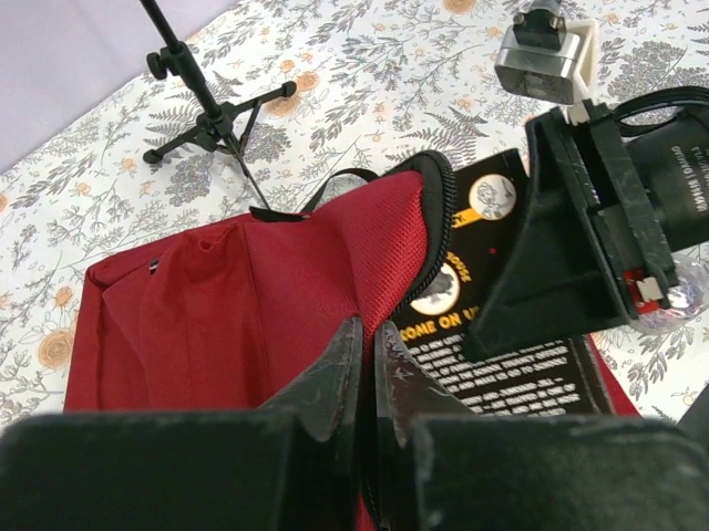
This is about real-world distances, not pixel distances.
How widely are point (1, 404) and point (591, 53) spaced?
569mm

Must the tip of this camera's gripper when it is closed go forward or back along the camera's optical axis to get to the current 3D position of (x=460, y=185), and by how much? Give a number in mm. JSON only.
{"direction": "forward", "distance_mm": 95}

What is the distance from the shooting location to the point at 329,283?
0.526 ft

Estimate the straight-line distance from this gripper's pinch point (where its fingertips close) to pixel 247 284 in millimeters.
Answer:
264

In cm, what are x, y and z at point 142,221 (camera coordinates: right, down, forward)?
(-23.2, -4.8, 53.2)

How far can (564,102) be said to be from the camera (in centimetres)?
24.2

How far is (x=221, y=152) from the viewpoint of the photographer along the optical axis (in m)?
0.555

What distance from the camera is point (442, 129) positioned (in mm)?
527

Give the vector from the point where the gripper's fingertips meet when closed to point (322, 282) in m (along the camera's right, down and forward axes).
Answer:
(-0.016, -0.014, 0.014)

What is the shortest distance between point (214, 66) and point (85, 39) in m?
0.141

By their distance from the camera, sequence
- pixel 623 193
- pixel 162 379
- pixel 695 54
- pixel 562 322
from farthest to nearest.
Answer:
1. pixel 695 54
2. pixel 162 379
3. pixel 562 322
4. pixel 623 193

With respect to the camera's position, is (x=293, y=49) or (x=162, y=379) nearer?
(x=162, y=379)

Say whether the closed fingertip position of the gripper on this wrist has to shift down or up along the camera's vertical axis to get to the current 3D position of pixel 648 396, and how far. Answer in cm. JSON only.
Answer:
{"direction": "down", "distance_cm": 9.2}

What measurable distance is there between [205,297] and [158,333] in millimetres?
46

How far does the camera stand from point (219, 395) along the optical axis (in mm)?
367

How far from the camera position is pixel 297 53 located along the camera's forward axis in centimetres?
60.1

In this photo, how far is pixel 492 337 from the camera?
228 millimetres

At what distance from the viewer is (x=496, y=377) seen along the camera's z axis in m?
0.233

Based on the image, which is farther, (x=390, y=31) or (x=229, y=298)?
(x=390, y=31)

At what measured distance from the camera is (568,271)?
212mm

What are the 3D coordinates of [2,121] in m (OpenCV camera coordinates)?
(-0.396, -0.163, 0.553)

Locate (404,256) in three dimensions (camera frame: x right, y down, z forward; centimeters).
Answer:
(1.5, -0.3, 13.9)

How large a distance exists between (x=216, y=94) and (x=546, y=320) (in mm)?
513

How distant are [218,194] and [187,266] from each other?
0.143 meters

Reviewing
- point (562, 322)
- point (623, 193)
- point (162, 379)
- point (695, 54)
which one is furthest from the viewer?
point (695, 54)

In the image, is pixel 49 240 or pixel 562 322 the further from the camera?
pixel 49 240

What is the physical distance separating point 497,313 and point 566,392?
49 mm
